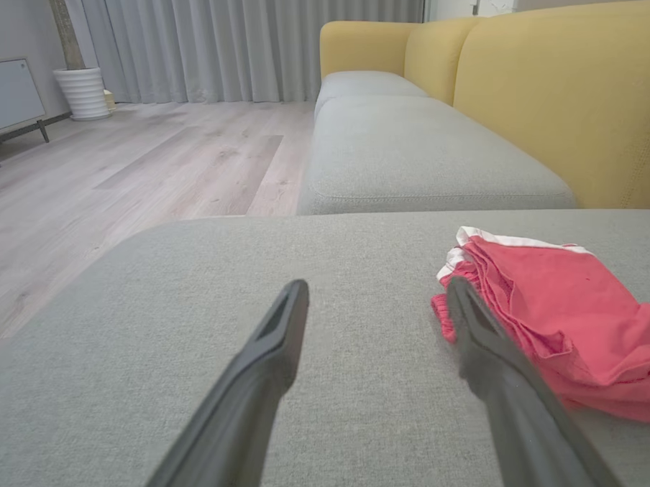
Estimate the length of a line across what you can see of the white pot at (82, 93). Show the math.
True size ≈ 28.0 cm
Opposite edges: (65, 97), (103, 89)
Size in the image = √((103 − 65)² + (97 − 89)²) = 39 px
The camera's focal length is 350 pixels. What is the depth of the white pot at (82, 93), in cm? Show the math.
Depth = focal length × true size / size in the image = 350 × 28.0 / 39 = 251.3 cm
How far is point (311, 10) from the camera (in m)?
3.15
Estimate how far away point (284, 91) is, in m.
3.47
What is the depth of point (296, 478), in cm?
19.9
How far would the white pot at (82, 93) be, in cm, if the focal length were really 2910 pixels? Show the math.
Depth = focal length × true size / size in the image = 2910 × 28.0 / 39 = 2089.2 cm
